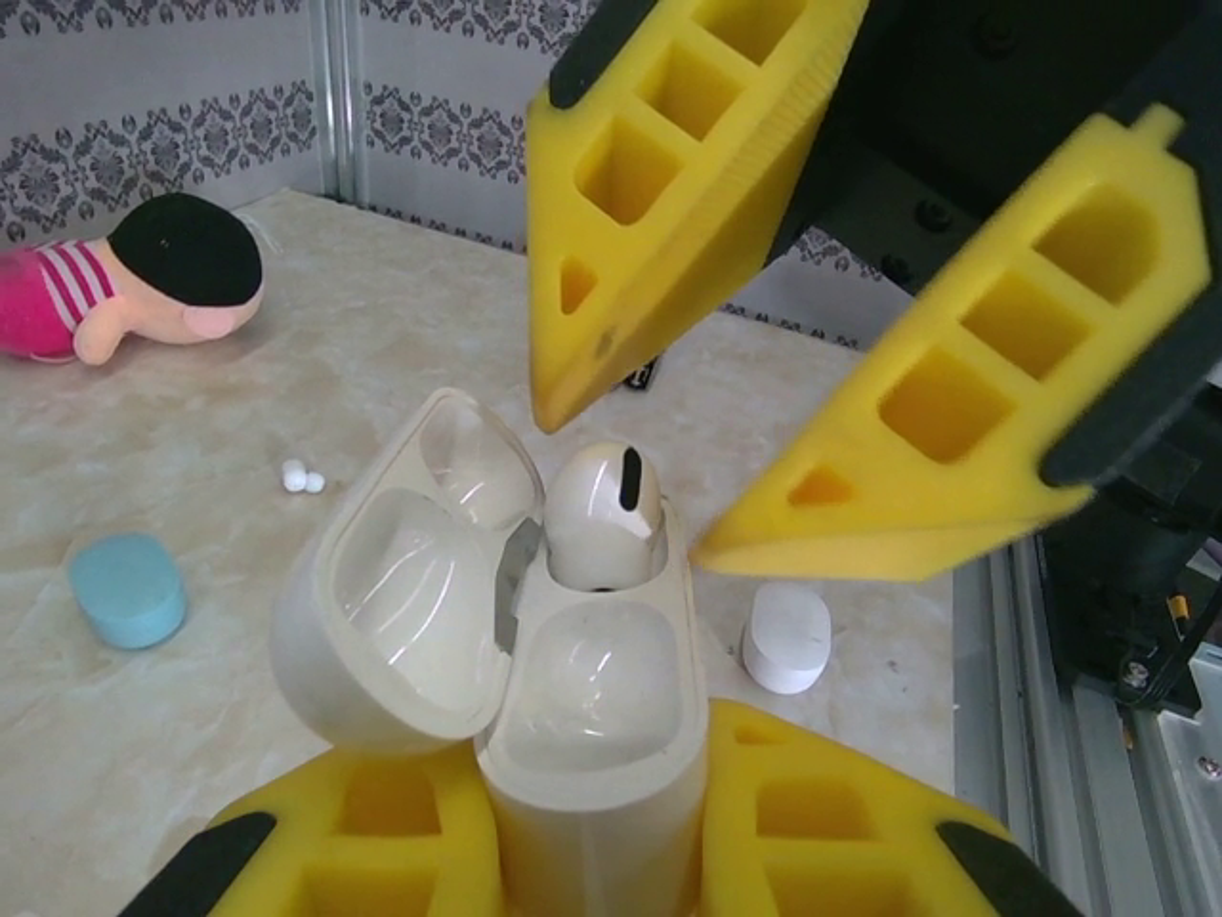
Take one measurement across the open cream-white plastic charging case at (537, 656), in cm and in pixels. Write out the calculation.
True span ≈ 4.3 cm
Edges: (348, 494), (702, 798)
Span in the image = √((702 − 348)² + (798 − 494)²) = 467 px
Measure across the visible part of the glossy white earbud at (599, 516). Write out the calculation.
True span ≈ 1.5 cm
Edges: (544, 520), (662, 512)
Span in the image = √((662 − 544)² + (520 − 512)²) = 118 px
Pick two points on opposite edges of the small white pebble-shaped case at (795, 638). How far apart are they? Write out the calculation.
True span ≈ 4.4 cm
Edges: (743, 634), (831, 642)
Span in the image = √((831 − 743)² + (642 − 634)²) = 88 px
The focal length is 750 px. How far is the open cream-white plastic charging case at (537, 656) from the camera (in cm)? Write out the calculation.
Distance = focal length × true span ÷ span in the image = 750 × 4.3 ÷ 467 = 6.9 cm
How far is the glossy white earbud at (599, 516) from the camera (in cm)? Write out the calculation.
Distance = focal length × true span ÷ span in the image = 750 × 1.5 ÷ 118 = 9.5 cm
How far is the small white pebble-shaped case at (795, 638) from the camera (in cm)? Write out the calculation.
Distance = focal length × true span ÷ span in the image = 750 × 4.4 ÷ 88 = 37.5 cm
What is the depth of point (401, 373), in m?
0.553
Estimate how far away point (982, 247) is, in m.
0.079
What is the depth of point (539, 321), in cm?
9.1
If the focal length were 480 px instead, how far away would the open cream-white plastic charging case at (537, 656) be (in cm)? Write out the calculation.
Distance = focal length × true span ÷ span in the image = 480 × 4.3 ÷ 467 = 4.4 cm
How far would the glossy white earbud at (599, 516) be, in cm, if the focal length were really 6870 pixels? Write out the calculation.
Distance = focal length × true span ÷ span in the image = 6870 × 1.5 ÷ 118 = 87.3 cm
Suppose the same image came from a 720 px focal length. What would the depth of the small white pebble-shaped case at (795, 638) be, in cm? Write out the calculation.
Distance = focal length × true span ÷ span in the image = 720 × 4.4 ÷ 88 = 36.0 cm
